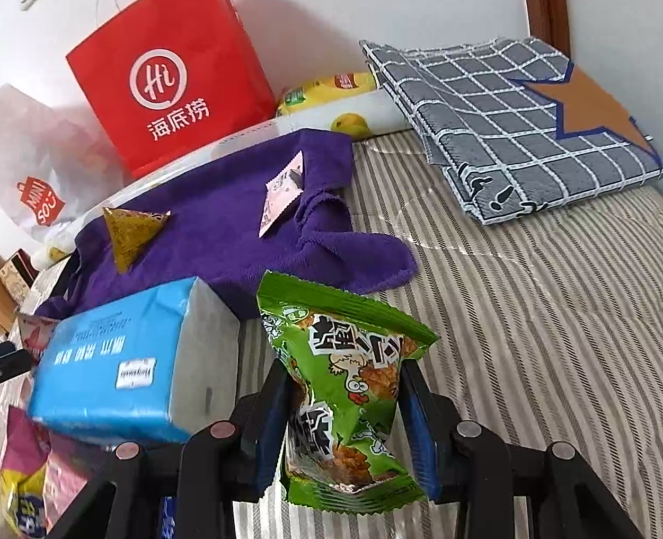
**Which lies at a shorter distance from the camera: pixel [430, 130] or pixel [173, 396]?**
Pixel [173, 396]

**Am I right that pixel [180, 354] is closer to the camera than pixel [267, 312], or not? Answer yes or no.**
No

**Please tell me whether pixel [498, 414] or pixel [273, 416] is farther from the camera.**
Pixel [498, 414]

